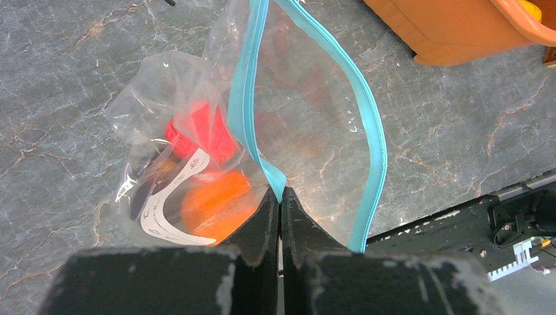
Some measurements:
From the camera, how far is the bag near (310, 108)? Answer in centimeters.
~37.9 centimeters
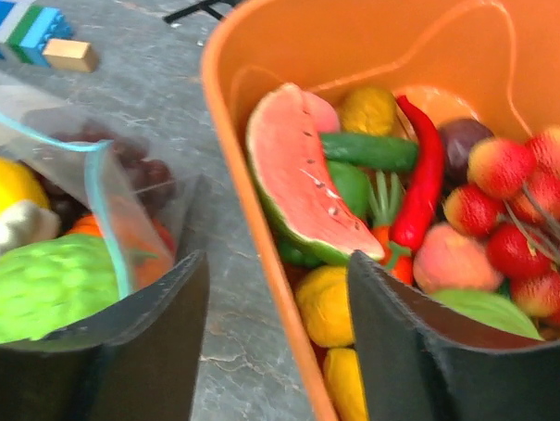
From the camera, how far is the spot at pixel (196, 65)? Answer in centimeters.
~47.9 centimeters
